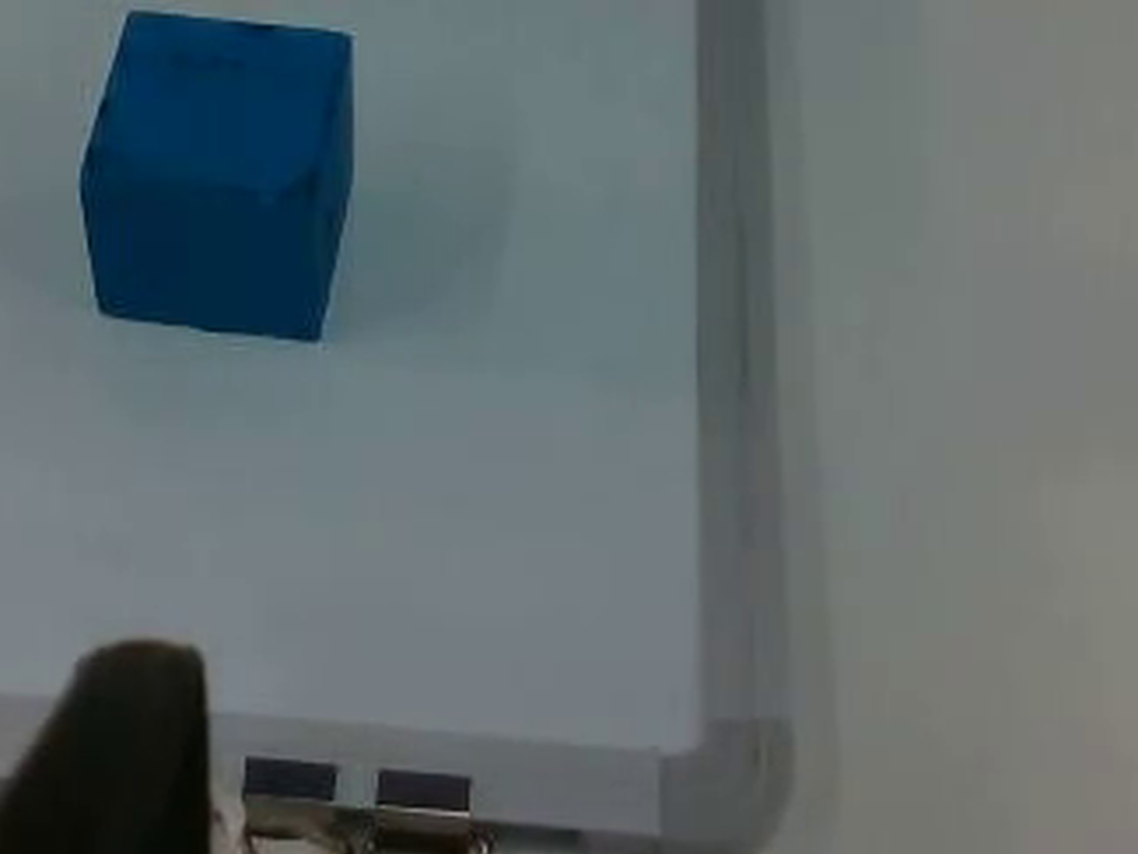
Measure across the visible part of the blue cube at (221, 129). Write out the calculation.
Real size ≈ 6.7 cm
Endpoints: (199, 326), (234, 21)
Size in the image = √((234 − 199)² + (326 − 21)²) = 307 px
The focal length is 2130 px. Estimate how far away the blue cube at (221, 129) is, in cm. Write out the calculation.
Depth = focal length × real size ÷ size in the image = 2130 × 6.7 ÷ 307 = 46.5 cm
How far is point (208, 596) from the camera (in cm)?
42.4
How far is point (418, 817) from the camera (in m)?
0.39
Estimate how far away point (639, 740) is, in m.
0.40
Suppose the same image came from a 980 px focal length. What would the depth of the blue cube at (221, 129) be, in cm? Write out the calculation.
Depth = focal length × real size ÷ size in the image = 980 × 6.7 ÷ 307 = 21.4 cm
